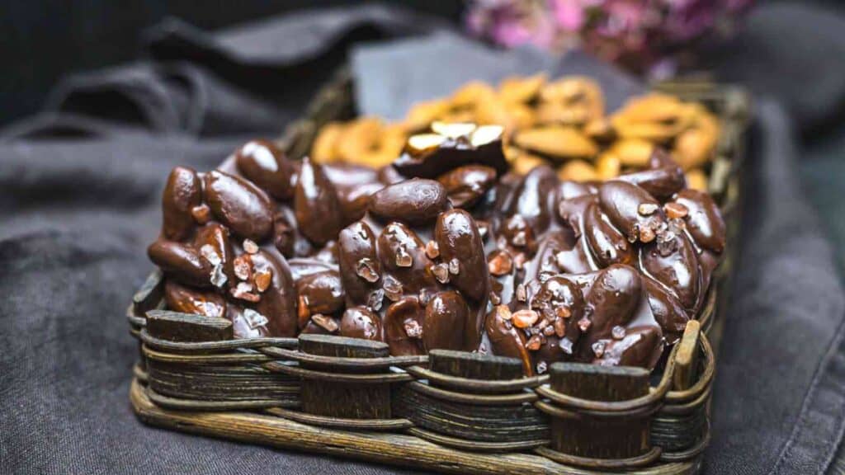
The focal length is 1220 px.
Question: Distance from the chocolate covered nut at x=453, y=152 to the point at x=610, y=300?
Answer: Approximately 70 mm.

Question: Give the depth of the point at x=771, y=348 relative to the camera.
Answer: Approximately 409 mm.

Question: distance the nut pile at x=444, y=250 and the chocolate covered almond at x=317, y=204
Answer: Approximately 47 mm.

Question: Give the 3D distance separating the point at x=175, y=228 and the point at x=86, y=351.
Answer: Approximately 66 mm.

